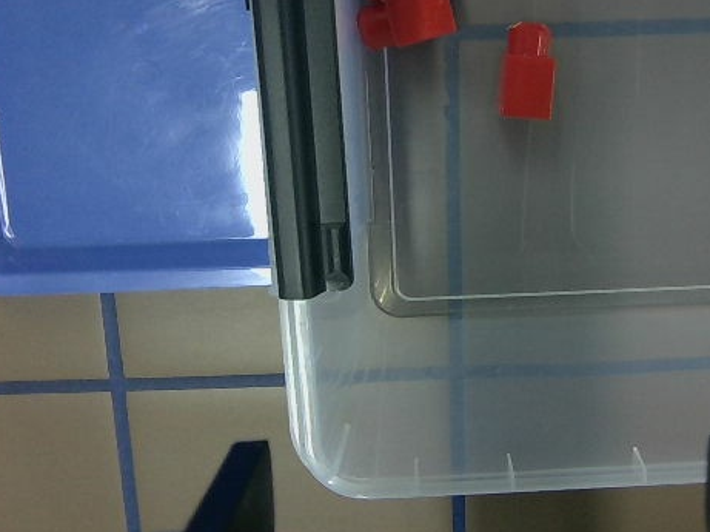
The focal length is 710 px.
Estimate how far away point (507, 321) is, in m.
0.502
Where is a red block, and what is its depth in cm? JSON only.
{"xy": [525, 77], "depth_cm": 42.9}
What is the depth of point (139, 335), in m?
0.498
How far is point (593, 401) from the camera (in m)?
0.515
